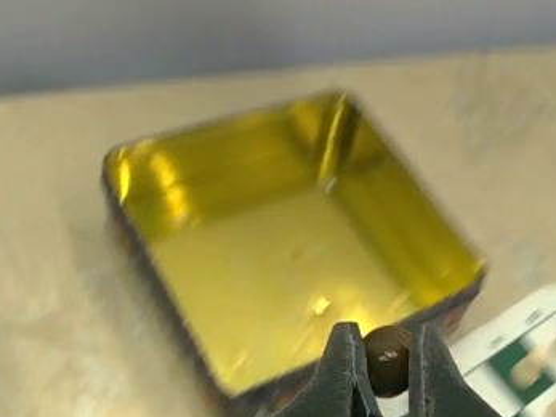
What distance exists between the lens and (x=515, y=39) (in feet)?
2.193

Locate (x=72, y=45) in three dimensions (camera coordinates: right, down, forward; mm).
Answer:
(-143, -115, 539)

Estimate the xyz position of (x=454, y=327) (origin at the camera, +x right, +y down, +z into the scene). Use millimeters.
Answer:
(109, 74, 417)

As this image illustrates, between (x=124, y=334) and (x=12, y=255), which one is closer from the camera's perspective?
(x=124, y=334)

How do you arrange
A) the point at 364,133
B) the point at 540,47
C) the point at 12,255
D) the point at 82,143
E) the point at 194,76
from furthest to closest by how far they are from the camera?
the point at 540,47 > the point at 194,76 > the point at 82,143 > the point at 364,133 > the point at 12,255

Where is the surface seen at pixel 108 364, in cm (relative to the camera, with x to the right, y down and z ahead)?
(-9.1, 8.6, 39.3)

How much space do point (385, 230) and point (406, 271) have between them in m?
0.033

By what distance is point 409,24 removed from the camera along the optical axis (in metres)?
0.612

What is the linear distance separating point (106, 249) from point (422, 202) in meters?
0.194

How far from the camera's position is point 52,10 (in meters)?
0.512

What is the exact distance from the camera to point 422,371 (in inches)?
4.24

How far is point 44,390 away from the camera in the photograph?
1.252 feet

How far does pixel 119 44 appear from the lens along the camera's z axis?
54.8cm

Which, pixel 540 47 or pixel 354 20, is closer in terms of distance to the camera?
pixel 354 20

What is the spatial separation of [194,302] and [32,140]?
0.535 ft

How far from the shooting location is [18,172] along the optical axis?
0.471 meters

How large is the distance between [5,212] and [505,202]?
1.100 feet

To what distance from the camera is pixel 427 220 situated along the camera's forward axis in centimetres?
43.0

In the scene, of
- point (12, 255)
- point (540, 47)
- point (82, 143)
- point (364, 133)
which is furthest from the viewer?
point (540, 47)

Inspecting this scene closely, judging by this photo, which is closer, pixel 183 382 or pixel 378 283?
pixel 183 382

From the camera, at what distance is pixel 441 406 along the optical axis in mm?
92

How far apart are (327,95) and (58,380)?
0.768 ft

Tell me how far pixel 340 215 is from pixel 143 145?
0.135 meters
